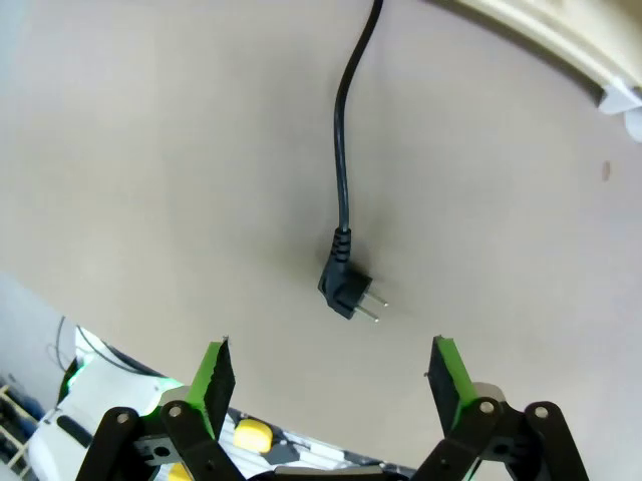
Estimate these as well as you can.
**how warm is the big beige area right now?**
Can't tell its temperature from a photo.

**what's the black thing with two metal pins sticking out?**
a power plug

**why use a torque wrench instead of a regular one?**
It lets you tighten a fastener to a set torque so you don't over- or under-tighten it.

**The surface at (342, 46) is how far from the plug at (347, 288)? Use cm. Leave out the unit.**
17.3

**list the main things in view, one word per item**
plug, cord, gripper

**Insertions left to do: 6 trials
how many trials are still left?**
6 trials

